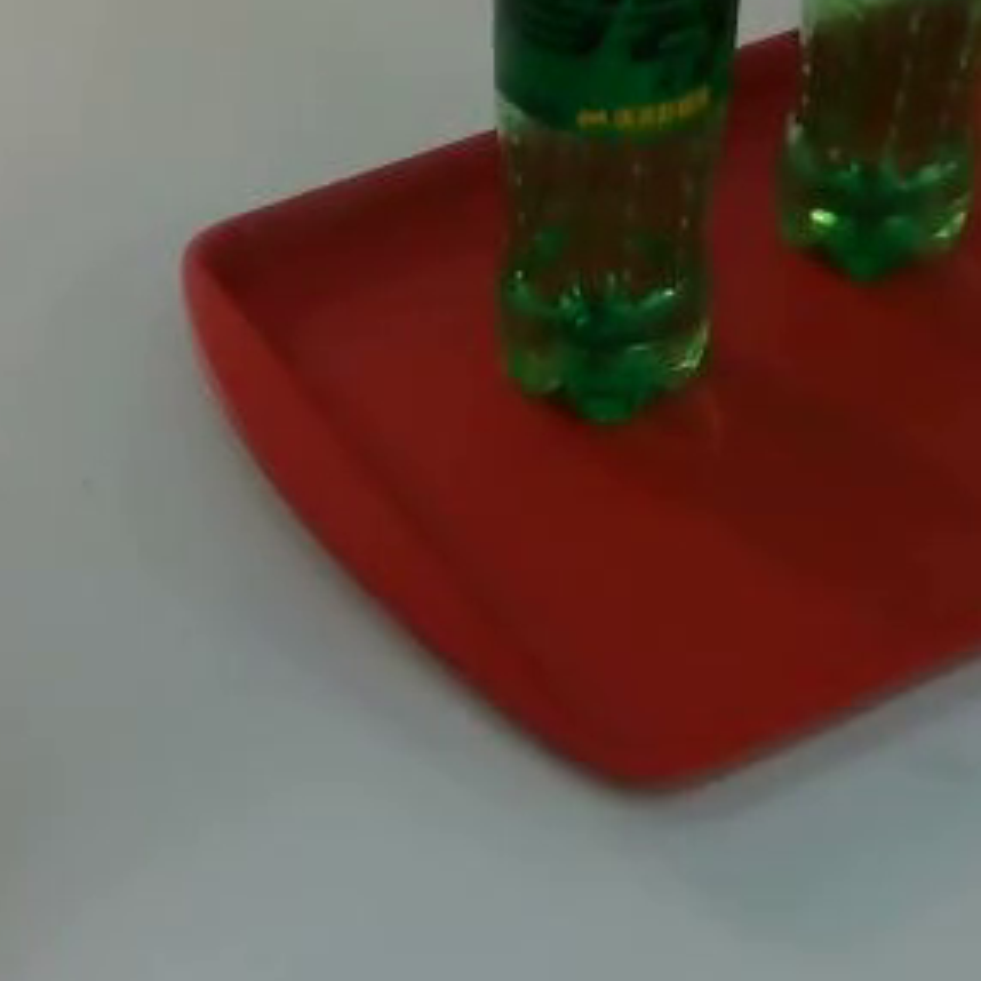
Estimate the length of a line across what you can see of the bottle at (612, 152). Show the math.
Real size ≈ 5.6 cm
Edges: (502, 152), (718, 152)
Size in pixels = 718 − 502 = 216 px
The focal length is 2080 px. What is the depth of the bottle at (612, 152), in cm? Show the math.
Depth = focal length × real size / size in pixels = 2080 × 5.6 / 216 = 53.9 cm
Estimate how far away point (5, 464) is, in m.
0.590
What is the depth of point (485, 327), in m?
0.629
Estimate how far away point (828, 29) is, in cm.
59.5
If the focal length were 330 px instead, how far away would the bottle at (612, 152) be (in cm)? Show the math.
Depth = focal length × real size / size in pixels = 330 × 5.6 / 216 = 8.6 cm
